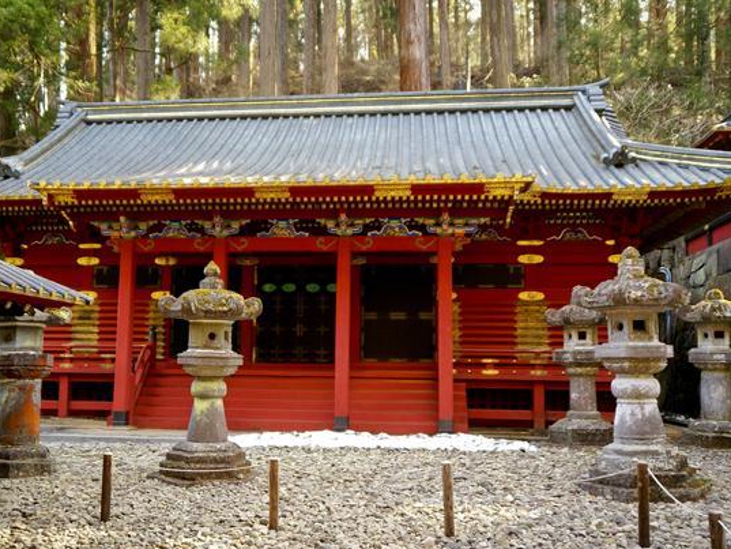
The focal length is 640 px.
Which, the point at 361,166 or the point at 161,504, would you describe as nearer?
the point at 161,504

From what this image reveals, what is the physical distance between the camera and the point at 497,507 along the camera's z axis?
5.59 metres

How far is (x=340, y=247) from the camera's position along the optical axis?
11.1 metres

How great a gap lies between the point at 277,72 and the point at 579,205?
1446 cm

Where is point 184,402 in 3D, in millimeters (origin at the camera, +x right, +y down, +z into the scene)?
(-3149, 2224, 11031)

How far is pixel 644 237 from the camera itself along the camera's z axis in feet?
42.7

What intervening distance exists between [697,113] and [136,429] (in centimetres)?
1900

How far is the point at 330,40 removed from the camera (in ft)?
68.5

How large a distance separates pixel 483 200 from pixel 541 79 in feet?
54.7

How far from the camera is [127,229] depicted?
441 inches

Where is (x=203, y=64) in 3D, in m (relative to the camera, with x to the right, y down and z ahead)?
(-9.26, -11.96, 36.70)

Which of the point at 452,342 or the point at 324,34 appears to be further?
the point at 324,34

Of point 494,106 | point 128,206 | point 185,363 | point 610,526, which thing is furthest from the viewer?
point 494,106

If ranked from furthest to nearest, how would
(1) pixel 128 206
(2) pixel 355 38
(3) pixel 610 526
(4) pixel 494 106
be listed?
(2) pixel 355 38 → (4) pixel 494 106 → (1) pixel 128 206 → (3) pixel 610 526

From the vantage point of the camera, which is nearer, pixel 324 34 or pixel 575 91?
pixel 575 91

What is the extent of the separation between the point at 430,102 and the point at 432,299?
5.02m

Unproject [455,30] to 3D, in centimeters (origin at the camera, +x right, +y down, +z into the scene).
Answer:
(608, -1656, 4443)

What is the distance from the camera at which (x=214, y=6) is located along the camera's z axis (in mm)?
19557

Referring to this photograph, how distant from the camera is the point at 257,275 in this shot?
13.3 meters

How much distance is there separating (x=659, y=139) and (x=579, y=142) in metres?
8.12

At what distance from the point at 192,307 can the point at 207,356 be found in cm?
54

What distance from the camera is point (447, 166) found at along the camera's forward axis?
11451mm

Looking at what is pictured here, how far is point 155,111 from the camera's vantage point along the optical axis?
1561 cm
